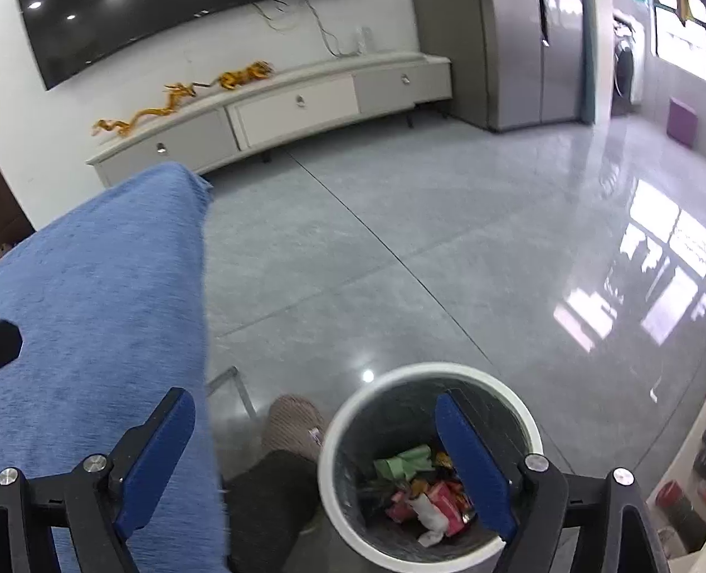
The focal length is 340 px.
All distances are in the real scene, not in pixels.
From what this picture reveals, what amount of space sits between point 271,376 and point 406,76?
5.055ft

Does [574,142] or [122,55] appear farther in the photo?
[574,142]

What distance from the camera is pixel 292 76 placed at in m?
1.314

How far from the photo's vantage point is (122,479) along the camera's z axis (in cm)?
5.5

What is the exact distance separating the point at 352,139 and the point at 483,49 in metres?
0.845

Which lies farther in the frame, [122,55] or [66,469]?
[122,55]

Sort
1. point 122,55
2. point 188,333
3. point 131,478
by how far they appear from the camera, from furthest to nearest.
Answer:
point 122,55 > point 188,333 > point 131,478

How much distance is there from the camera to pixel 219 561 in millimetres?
130

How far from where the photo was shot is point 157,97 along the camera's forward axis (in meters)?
1.236

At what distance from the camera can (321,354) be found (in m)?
0.751

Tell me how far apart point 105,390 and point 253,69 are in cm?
155.9

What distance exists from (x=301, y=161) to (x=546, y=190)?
1.078m

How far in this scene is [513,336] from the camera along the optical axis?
28.51 inches

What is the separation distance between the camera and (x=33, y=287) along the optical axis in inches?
11.56

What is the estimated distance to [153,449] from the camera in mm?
70

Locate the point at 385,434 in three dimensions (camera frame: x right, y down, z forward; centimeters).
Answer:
(5.1, 21.2, 45.9)

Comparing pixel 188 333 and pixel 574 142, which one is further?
pixel 574 142

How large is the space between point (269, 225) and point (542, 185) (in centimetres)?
106.8

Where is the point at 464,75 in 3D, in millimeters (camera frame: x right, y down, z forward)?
(615, -1109, 1490)

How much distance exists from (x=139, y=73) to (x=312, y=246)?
1.211 meters

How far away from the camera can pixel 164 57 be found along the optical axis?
1.136m

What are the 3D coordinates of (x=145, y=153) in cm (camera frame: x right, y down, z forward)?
(-84.7, -57.2, 115.8)

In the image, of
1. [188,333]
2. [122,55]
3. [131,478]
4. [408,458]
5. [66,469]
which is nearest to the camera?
[131,478]
